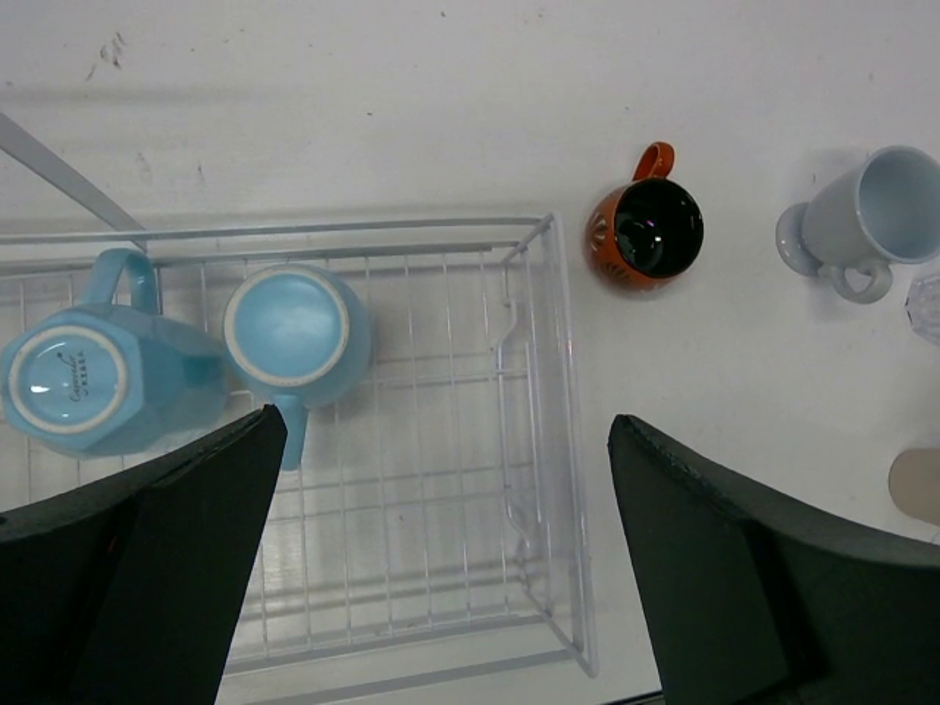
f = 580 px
- Measure the sideways offset of the pale blue cup @ (295, 329) from the jaws. A rough figure will do. Use a full sentence.
- For the fingers to line up with the pale blue cup @ (295, 329), the hand should shift 8 centimetres to the left.
- Lateral shift needed to align the end effector with the red-orange mug? A rough figure will do. Use a full sentence.
- The side offset from the fingertips to the red-orange mug works out to 14 centimetres to the right.
- Tool tip moves 30 centimetres along its heading. Still short of the handle @ (119, 260) afterwards? (Y/N)
- N
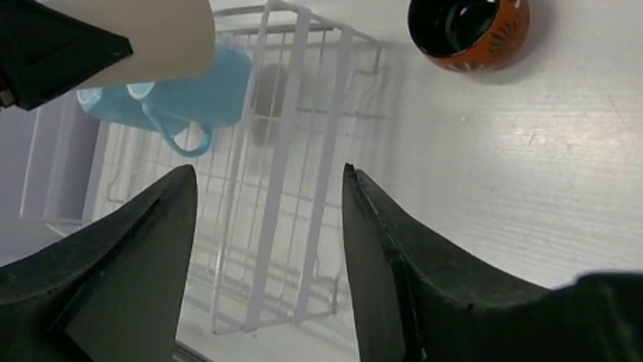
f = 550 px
- Measure the sideways offset of the pale blue cup @ (208, 100) from the jaws. A rough figure will do. Use a full sentence.
- For the fingers to line up with the pale blue cup @ (208, 100), the hand should shift 7 centimetres to the left.
- Tool tip moves 44 centimetres along its heading. Still short of the pale blue cup @ (208, 100) afterwards? (Y/N)
- N
